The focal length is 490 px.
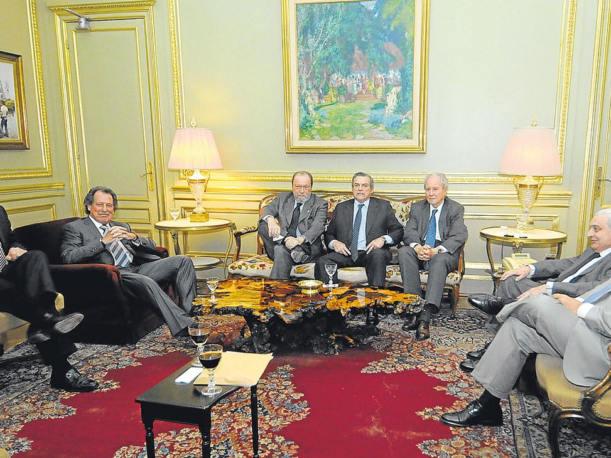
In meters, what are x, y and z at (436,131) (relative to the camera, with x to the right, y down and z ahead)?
(1.34, -1.00, 4.91)

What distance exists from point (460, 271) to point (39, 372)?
3.26 meters

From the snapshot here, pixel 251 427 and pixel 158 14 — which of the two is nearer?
pixel 251 427

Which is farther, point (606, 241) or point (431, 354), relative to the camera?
point (431, 354)

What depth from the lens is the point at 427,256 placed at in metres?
4.04

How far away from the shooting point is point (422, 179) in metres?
4.97

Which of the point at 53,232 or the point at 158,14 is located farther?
the point at 158,14

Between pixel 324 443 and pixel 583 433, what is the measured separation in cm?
131

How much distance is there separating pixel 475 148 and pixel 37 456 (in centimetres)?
430

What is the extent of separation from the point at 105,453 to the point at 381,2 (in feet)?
14.6

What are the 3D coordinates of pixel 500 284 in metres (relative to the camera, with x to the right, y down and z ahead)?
(1.37, 0.39, 3.35)

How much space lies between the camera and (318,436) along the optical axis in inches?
97.3

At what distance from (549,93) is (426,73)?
1195 millimetres

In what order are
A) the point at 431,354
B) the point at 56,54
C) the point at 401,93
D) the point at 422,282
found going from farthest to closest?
the point at 56,54 > the point at 401,93 > the point at 422,282 > the point at 431,354

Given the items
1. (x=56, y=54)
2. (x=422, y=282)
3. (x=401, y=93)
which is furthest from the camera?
(x=56, y=54)

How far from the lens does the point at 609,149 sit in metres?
4.60

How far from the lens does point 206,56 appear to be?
17.8ft

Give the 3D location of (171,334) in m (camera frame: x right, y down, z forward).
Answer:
(-1.08, 0.85, 4.00)

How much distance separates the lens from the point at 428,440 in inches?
94.7

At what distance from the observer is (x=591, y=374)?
1976mm

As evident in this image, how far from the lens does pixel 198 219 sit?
17.0ft

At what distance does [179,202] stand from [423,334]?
330cm

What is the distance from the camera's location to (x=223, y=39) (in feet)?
17.5
